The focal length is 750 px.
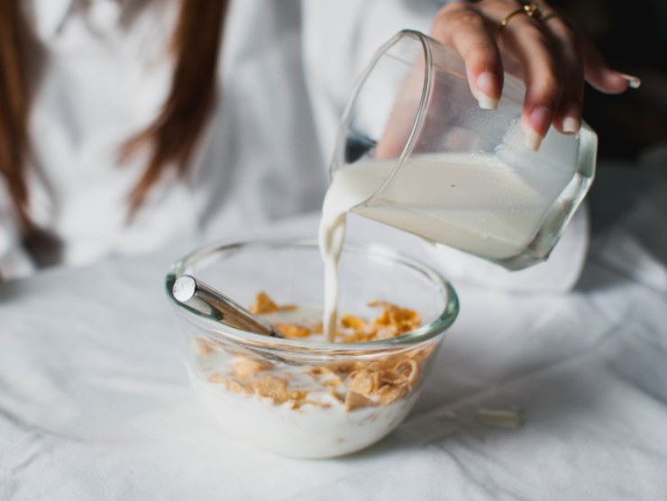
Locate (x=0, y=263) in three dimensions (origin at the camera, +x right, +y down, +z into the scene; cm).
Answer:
(-40, 2, 90)

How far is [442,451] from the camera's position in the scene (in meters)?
0.48

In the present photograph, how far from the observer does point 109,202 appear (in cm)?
97

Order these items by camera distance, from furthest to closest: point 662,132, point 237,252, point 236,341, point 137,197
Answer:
point 662,132 → point 137,197 → point 237,252 → point 236,341

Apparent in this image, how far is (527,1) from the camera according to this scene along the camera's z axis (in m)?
0.62

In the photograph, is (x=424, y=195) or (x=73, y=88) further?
(x=73, y=88)

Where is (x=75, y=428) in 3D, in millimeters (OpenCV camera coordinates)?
(-166, 114, 484)

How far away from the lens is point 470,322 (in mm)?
668

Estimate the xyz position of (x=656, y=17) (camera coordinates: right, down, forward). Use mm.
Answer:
(978, -705, 2279)

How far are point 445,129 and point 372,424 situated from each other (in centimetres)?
18

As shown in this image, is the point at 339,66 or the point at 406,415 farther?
the point at 339,66

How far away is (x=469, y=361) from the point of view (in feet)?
1.98

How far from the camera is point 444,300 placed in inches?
20.3

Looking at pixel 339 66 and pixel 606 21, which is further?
pixel 606 21

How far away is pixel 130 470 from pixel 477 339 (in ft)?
1.04

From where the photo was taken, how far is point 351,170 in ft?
1.74

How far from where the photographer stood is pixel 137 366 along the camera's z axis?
565 mm

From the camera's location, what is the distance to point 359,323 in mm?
560

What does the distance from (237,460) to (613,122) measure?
1.94 meters

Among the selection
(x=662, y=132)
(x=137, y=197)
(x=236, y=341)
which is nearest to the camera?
(x=236, y=341)

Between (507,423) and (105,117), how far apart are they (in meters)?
0.66

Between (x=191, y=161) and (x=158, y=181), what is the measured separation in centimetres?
5

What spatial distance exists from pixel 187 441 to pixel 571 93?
1.13 ft
